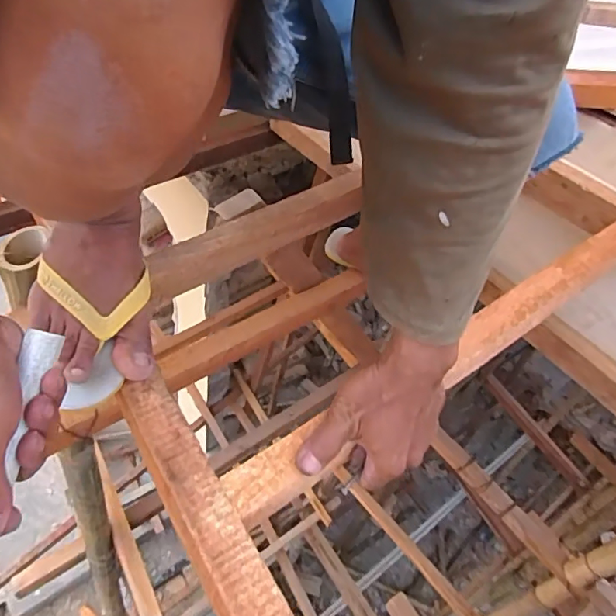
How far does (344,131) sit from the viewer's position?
0.512 metres

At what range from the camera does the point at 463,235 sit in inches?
13.24

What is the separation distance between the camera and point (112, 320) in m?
0.424

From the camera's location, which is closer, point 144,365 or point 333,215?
point 144,365

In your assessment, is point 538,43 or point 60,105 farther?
point 538,43

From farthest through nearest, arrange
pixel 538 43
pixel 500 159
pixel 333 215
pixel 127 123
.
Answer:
pixel 333 215, pixel 500 159, pixel 538 43, pixel 127 123

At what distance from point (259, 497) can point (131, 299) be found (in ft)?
0.633

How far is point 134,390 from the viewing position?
1.397 ft

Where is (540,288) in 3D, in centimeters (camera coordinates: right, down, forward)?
(24.7, -2.5, 56.9)

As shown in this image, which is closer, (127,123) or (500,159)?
(127,123)

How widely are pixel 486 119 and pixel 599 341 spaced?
647mm

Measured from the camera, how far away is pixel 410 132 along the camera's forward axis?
30.5 cm

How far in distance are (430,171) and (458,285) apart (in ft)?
0.279

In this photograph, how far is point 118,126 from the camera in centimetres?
14.4

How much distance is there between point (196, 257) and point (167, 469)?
29.4cm

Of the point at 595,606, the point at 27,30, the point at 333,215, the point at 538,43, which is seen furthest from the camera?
the point at 595,606

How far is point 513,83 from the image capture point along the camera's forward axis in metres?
0.274

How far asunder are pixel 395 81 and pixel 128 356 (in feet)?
0.977

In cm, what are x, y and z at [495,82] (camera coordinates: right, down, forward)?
(10.2, -12.4, 27.5)

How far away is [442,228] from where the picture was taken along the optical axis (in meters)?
0.336

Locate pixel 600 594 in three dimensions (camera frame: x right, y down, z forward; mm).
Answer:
(756, 737, 1500)

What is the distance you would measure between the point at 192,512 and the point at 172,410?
82 millimetres

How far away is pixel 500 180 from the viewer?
1.031 ft
